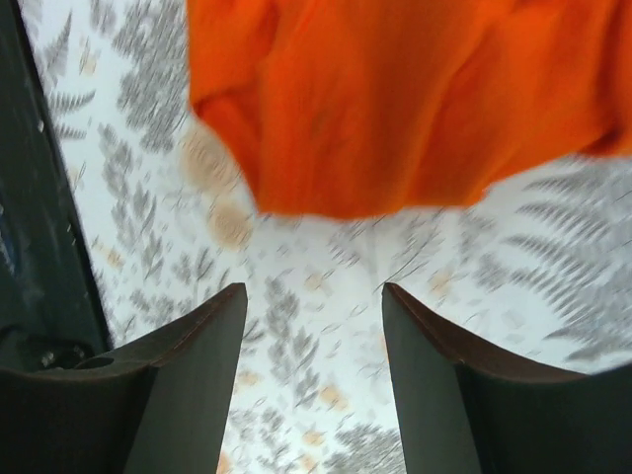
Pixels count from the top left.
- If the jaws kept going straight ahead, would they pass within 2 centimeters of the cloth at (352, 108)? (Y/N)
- N
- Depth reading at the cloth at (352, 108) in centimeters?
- 17.3 centimeters
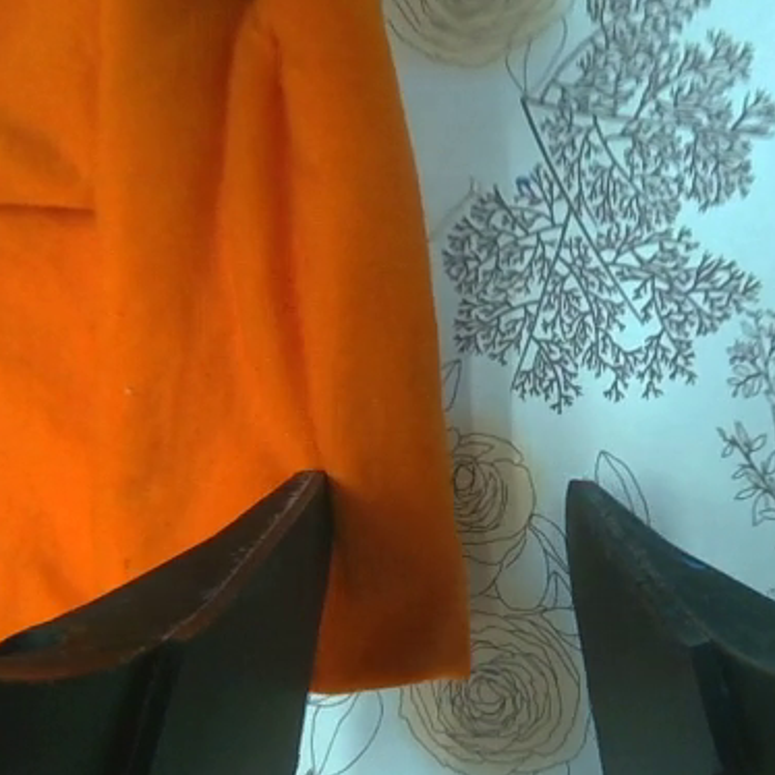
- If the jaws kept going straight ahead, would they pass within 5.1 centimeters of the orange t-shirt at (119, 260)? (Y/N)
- N
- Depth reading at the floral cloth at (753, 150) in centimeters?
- 15.2 centimeters
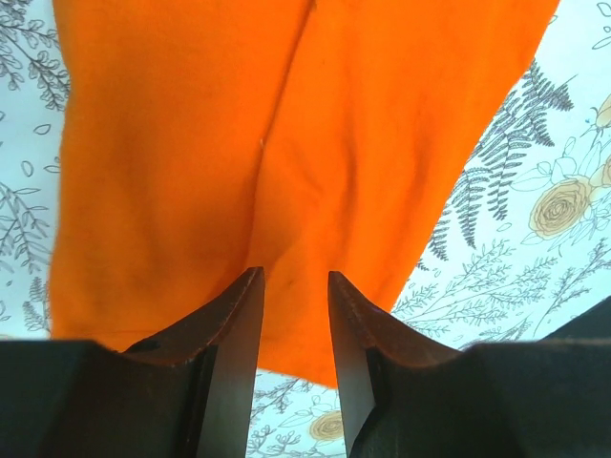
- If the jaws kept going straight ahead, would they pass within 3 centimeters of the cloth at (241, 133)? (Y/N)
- N
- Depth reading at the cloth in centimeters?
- 15.0 centimeters
